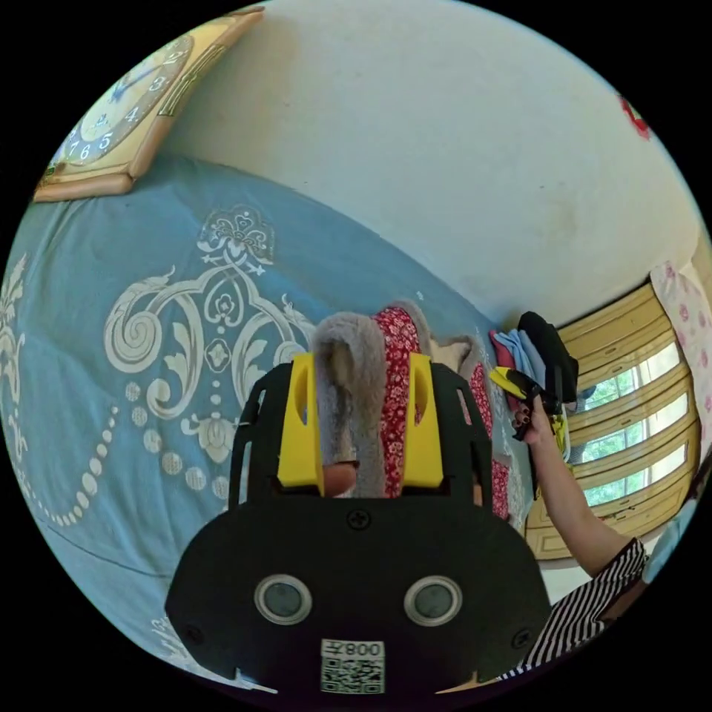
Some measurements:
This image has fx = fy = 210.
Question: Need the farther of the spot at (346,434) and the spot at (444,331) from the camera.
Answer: the spot at (444,331)

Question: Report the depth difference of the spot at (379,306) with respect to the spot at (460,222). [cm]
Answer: -7.0 cm

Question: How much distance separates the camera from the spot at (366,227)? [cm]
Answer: 42.2 cm

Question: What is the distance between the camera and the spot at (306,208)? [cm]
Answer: 31.6 cm

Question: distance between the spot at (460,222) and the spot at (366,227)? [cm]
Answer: 23.9 cm

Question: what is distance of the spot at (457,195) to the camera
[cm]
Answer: 34.6 cm

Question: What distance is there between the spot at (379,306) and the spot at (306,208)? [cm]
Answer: 23.1 cm

